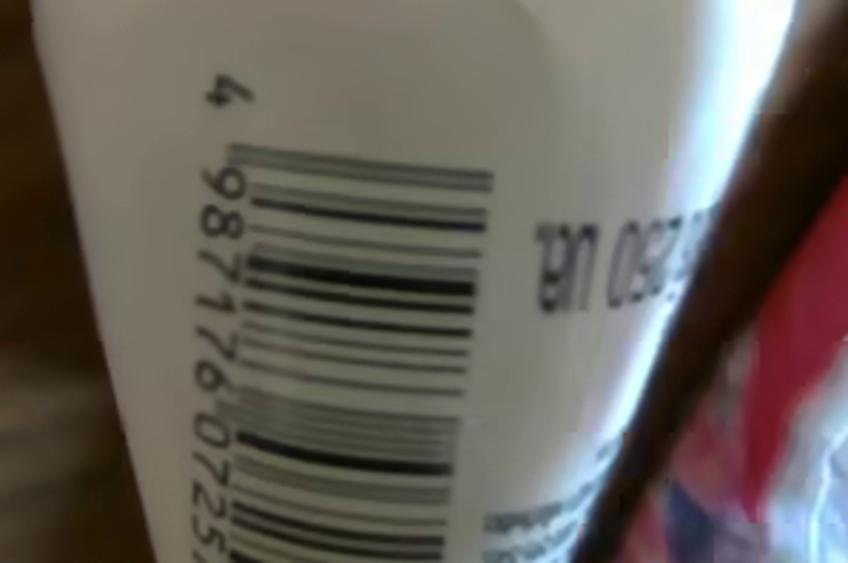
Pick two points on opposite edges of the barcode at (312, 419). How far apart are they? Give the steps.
Physical size ≈ 1.5 cm
Edges: (228, 410), (457, 436)
Size in the image = √((457 - 228)² + (436 - 410)²) = 230 px
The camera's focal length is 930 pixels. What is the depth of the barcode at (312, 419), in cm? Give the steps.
Depth = focal length × physical size / size in the image = 930 × 1.5 / 230 = 6.1 cm
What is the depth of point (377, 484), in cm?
6.1
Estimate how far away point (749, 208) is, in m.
0.105
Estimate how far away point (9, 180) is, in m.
0.097
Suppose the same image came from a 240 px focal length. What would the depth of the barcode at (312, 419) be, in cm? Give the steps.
Depth = focal length × physical size / size in the image = 240 × 1.5 / 230 = 1.6 cm
